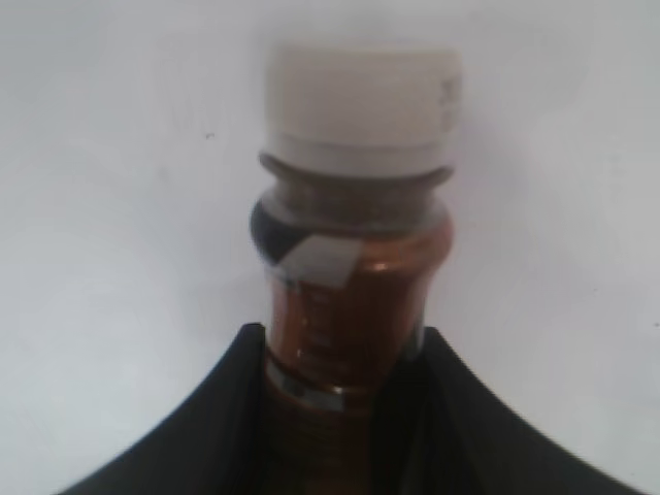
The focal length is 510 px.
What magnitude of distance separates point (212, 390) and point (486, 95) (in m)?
0.10

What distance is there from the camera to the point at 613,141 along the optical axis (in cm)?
14.2

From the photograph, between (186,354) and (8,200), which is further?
(186,354)

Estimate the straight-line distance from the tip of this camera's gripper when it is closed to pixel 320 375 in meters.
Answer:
0.04

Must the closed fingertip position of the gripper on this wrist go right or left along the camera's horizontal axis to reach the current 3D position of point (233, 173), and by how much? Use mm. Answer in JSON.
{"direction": "left", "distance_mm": 31}

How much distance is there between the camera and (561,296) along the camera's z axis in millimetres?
166

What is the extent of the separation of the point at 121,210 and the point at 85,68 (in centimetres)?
4.2

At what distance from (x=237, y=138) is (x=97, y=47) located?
0.137 feet

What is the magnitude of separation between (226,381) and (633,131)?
0.13m

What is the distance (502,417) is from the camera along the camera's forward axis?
80 millimetres

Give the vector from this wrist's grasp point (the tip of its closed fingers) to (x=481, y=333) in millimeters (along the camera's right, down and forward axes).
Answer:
(49, 4, 53)

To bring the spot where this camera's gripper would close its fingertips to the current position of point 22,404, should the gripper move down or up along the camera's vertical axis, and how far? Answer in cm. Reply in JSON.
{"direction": "down", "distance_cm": 3.4}

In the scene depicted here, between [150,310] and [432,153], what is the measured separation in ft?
0.35

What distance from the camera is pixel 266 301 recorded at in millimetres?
169

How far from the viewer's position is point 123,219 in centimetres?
15.6

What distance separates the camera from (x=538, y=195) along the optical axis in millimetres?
150

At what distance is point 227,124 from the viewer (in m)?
0.14

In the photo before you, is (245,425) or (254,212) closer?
(245,425)

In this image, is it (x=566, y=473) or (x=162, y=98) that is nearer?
(x=566, y=473)

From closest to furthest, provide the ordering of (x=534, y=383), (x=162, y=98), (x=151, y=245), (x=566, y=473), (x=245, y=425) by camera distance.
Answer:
(x=566, y=473)
(x=245, y=425)
(x=162, y=98)
(x=151, y=245)
(x=534, y=383)

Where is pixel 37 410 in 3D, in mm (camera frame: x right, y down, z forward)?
(-111, 68, 194)

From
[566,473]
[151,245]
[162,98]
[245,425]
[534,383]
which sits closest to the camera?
[566,473]

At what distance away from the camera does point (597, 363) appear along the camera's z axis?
0.587 ft

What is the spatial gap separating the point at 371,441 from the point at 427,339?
1.20 inches

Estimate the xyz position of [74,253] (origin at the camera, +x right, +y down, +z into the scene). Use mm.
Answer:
(-81, 7, 162)

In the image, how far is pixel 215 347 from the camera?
0.18m

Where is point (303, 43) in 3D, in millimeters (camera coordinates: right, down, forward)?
(-7, -48, 131)
